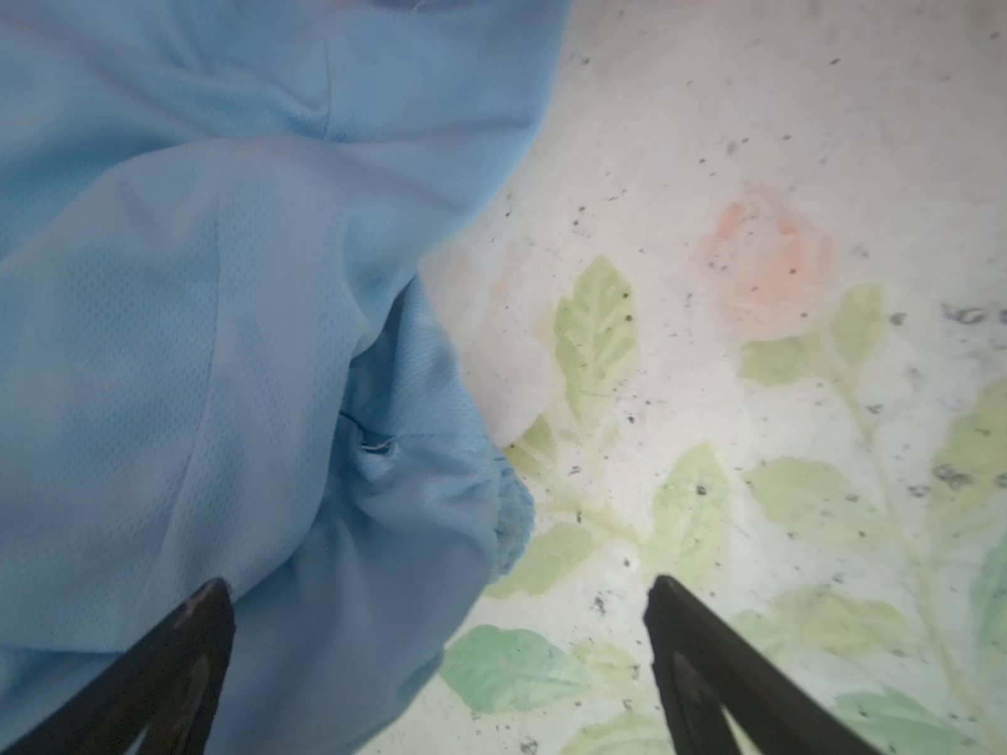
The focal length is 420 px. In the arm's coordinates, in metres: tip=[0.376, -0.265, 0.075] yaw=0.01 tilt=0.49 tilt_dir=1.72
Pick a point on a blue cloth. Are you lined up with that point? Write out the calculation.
Blue cloth: pixel (160, 397)
Where the gripper would land: (451, 517)
Error right in the picture ≈ -0.071 m
Error up in the picture ≈ 0.044 m
Picture right, in the arm's axes = (cos(yaw), sin(yaw)) = (cos(0.01), sin(0.01)) = (1.000, 0.010)
Picture up, in the arm's axes = (-sin(yaw), cos(yaw)) = (-0.010, 1.000)
Move = error right × picture right + error up × picture up = -0.071 × (1.000, 0.010) + 0.044 × (-0.010, 1.000) = (-0.071, 0.043) m
Target = tip + move = (0.376, -0.265) + (-0.071, 0.043) = (0.305, -0.222) m
Length of the move = √((-0.071)² + 0.043²) = 0.083 m
Lined up (within 0.02 m)? 0.083 ≥ 0.02, so no
